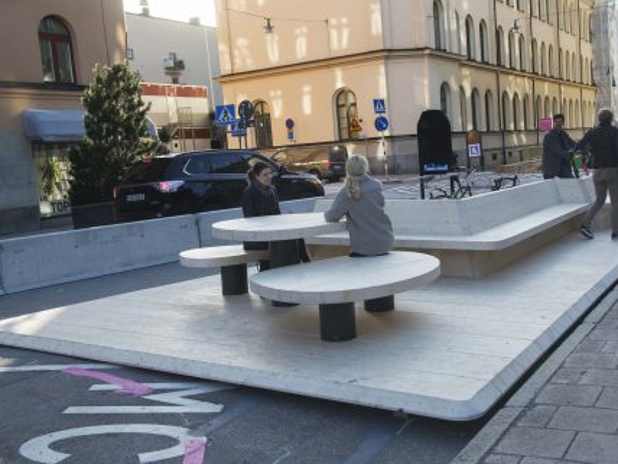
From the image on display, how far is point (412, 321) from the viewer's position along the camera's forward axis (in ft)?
20.6

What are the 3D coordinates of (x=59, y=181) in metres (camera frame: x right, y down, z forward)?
(-7.14, -1.45, 21.44)

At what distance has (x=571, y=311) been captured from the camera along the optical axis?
630 cm

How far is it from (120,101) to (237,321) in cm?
1207

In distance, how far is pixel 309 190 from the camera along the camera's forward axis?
16.1m

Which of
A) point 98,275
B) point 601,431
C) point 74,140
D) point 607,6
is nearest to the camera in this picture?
point 601,431

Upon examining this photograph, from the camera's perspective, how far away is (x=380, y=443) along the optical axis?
417 centimetres

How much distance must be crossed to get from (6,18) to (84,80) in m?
2.80

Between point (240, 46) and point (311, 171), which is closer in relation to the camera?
point (311, 171)

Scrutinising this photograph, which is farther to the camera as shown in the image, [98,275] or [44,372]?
[98,275]

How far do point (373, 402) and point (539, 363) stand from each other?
1.53 m

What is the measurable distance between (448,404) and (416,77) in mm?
33033

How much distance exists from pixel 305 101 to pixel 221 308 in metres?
32.3

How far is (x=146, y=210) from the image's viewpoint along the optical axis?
43.4ft

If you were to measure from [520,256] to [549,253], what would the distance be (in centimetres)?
52

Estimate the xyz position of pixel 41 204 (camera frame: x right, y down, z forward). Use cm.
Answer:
(-748, -77, 2091)

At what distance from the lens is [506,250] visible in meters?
8.60

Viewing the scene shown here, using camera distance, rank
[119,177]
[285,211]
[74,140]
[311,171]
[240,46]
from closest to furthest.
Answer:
[285,211]
[119,177]
[74,140]
[311,171]
[240,46]

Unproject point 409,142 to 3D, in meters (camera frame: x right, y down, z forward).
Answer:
(4.98, -4.44, 35.80)

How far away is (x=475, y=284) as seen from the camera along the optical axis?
771 centimetres

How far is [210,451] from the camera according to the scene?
4.21 m

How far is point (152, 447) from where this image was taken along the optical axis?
4.31 metres

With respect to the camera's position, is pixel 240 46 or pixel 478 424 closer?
pixel 478 424
